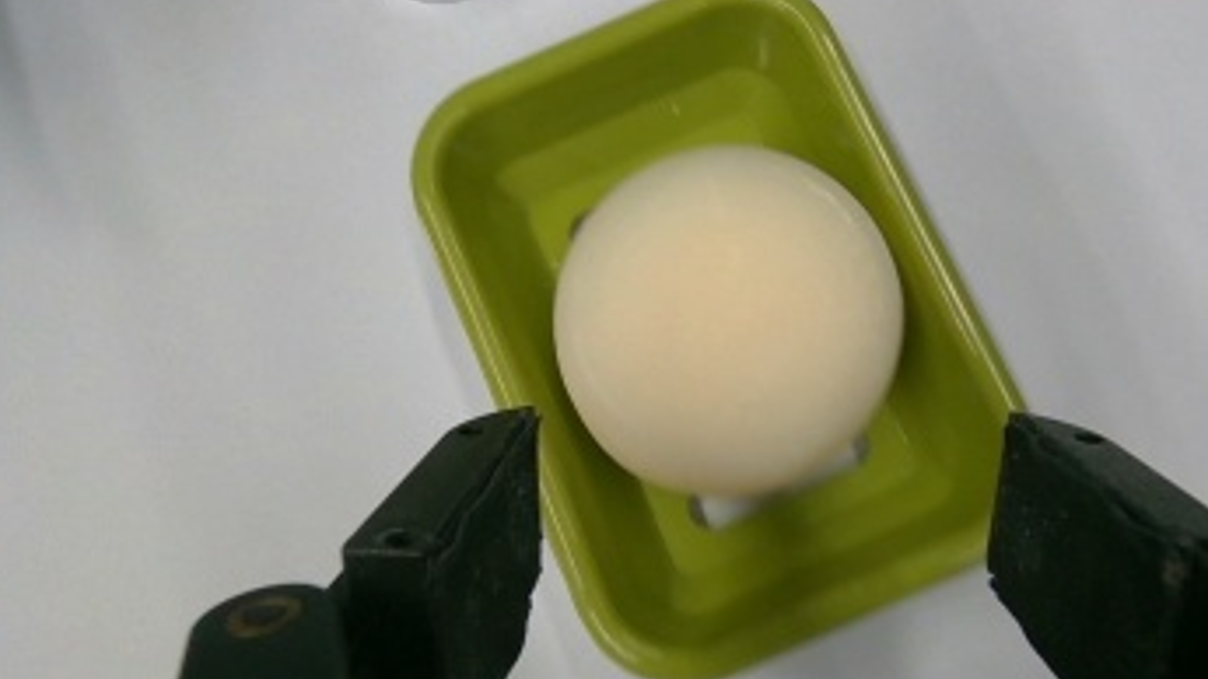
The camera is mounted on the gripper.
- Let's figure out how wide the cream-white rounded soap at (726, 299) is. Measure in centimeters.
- ~6.3 cm
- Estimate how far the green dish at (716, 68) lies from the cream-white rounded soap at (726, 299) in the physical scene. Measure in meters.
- ~0.070 m
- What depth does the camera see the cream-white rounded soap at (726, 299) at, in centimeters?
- ~13.2 cm
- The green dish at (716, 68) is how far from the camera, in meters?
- ~0.171 m
